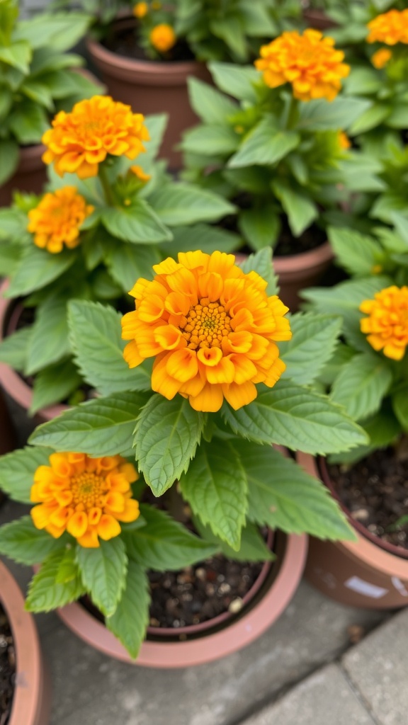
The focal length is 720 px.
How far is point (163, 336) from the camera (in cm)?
31.9
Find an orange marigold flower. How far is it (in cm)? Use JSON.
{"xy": [206, 330], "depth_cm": 32.9}
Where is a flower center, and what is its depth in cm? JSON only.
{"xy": [206, 325], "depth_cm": 33.0}
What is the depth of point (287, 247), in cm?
70.8
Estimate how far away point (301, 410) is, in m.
0.37
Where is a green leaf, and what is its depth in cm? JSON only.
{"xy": [295, 420], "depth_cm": 36.5}
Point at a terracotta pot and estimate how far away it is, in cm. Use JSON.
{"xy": [214, 636], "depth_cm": 49.4}
